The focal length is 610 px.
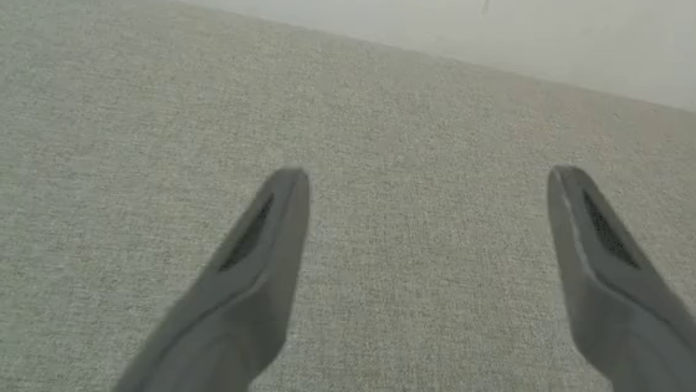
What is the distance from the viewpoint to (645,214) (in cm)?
29.6

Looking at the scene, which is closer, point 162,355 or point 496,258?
point 162,355

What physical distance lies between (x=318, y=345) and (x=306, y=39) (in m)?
0.220

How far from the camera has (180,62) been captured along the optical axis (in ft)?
1.108

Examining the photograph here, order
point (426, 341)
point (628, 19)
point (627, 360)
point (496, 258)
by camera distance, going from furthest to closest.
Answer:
point (628, 19)
point (496, 258)
point (426, 341)
point (627, 360)

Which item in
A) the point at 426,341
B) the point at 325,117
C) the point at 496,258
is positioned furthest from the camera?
the point at 325,117

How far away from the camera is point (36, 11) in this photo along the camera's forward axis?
0.352 meters

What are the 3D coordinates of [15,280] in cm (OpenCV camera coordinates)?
(-10.7, 2.6, 22.5)

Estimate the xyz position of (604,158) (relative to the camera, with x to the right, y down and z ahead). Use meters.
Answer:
(0.145, -0.019, 0.331)

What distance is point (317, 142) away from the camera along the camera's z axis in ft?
0.989

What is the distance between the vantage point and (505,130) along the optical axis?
13.37 inches

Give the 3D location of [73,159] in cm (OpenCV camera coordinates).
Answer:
(-10.9, -1.6, 26.6)

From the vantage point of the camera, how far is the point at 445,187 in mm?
293

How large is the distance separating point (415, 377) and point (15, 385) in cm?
12.0

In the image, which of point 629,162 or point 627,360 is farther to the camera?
point 629,162

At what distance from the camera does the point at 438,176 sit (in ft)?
0.975

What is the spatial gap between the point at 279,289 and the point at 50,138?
21.7cm

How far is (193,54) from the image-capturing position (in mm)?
347

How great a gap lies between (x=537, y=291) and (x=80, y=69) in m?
0.238

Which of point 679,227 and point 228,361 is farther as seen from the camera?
point 679,227

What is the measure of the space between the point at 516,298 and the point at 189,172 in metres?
0.145

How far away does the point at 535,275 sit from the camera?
0.261 meters
